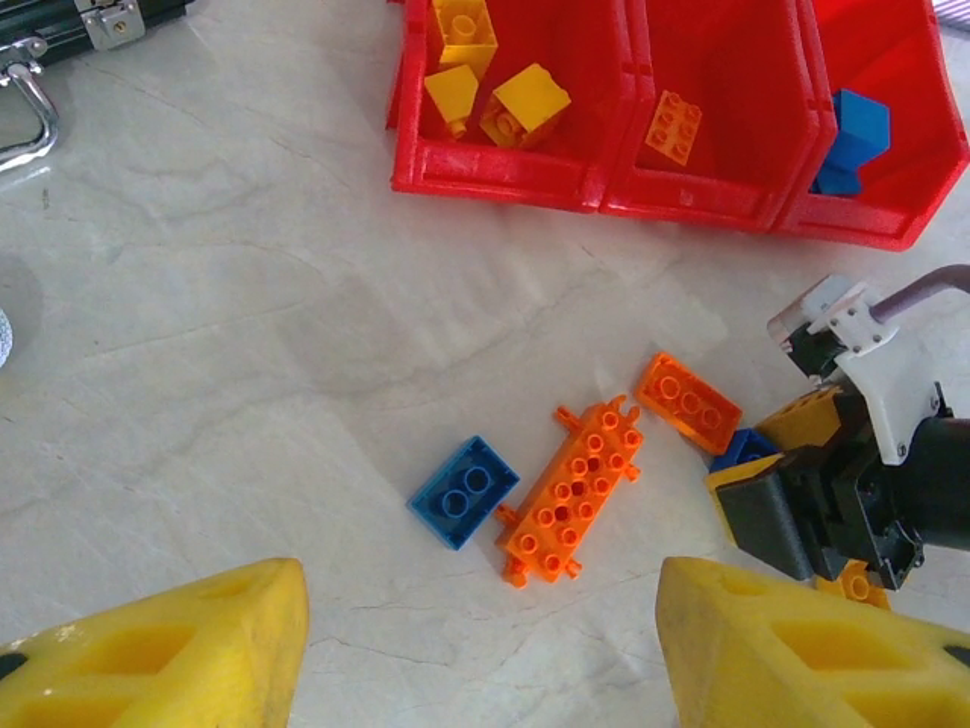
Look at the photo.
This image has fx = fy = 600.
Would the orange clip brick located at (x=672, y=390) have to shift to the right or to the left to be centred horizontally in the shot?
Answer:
left
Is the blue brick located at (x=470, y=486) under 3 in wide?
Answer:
yes
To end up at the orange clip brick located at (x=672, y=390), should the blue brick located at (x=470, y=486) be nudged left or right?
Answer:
right
